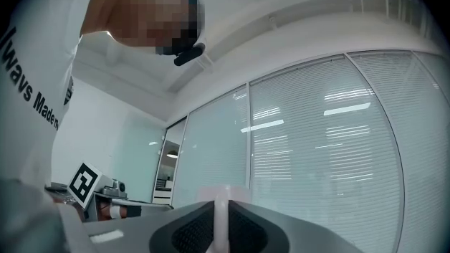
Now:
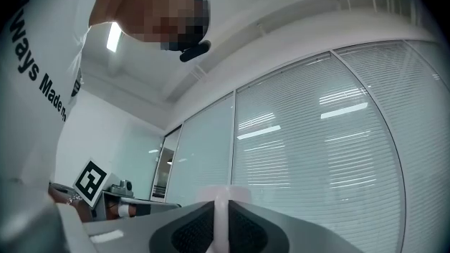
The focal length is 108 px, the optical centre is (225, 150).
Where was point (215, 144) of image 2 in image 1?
[229, 137]
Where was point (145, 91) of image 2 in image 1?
[145, 81]
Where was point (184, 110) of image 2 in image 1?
[188, 100]
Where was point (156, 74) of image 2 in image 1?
[157, 63]
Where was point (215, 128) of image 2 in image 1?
[228, 121]
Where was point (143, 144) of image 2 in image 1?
[144, 137]
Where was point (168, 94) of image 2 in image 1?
[169, 85]
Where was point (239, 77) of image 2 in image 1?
[251, 69]
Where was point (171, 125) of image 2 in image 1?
[174, 116]
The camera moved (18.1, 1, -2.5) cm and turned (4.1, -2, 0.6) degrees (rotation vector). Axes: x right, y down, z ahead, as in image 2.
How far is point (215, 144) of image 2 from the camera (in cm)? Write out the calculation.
In image 1: (229, 137)
Lens distortion: small
With the camera's turn undone = (229, 137) rotated by (-4.1, 2, -0.6) degrees = (233, 145)
Shift in x = 233 - 215 = 18 px
Pixels from centre = 233 - 225 = 8 px
Depth = (focal length × move right - pixels from centre × move ahead) / shift = (108 × 18.1 - 8 × (-2.5)) / 18 = (1954.8 - (-20)) / 18 = 1974.8 / 18 = 109.7 cm
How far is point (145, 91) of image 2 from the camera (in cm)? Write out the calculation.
In image 1: (145, 81)
Lens distortion: too large to triangulate
Depth ≈ 232.7 cm
